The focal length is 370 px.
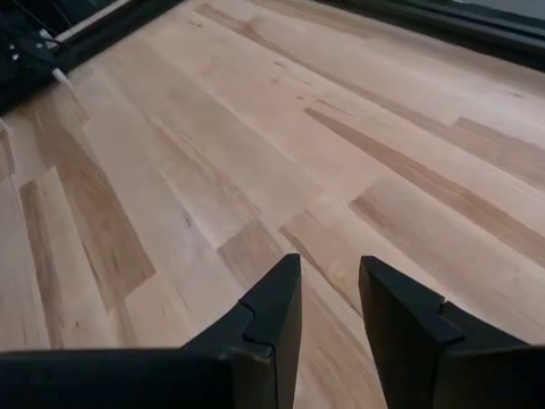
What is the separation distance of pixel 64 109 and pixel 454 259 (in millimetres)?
509

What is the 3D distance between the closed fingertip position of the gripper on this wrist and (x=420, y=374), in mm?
46

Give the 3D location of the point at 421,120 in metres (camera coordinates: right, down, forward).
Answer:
(0.117, -0.065, 0.280)

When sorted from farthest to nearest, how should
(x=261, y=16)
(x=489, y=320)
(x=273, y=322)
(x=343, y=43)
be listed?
(x=261, y=16)
(x=343, y=43)
(x=489, y=320)
(x=273, y=322)

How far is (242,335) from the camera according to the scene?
62 millimetres

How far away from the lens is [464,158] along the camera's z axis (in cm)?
24.6

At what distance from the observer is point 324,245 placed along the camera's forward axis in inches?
9.61

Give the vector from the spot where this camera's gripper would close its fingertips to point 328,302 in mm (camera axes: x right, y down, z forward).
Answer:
(15, 40, 111)

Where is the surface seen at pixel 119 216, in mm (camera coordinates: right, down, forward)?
(-133, 10, 334)

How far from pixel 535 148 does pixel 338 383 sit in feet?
0.645

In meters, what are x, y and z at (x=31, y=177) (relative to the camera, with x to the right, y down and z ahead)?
(-0.266, -0.030, 0.426)

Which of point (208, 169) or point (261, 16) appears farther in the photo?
point (261, 16)

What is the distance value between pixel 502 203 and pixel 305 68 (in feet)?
0.780

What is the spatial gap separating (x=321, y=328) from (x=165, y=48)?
1.506 feet

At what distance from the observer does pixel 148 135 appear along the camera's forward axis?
399mm

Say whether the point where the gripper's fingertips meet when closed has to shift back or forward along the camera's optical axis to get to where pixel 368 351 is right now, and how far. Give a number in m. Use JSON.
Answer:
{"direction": "forward", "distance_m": 0.087}

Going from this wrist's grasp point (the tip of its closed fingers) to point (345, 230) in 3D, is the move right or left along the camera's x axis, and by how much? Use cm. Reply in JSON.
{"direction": "right", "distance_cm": 3.1}

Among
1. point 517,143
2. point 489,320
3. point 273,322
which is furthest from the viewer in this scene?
point 517,143

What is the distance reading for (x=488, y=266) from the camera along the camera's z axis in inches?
7.80

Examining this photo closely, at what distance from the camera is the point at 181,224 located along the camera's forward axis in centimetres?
30.2

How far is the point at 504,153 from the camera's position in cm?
23.7

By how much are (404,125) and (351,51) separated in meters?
0.128

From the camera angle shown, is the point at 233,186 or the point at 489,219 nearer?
the point at 489,219

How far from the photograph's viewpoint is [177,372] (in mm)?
36

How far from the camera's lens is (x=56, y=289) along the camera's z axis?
12.04 inches

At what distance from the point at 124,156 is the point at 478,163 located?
12.94 inches

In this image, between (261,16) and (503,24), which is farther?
(261,16)
